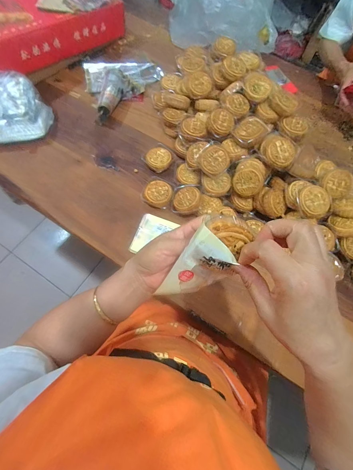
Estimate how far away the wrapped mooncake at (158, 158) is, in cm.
61.1
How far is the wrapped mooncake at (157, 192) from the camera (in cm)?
57.4
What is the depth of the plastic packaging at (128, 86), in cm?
71.1
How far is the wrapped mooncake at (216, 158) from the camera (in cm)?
53.1
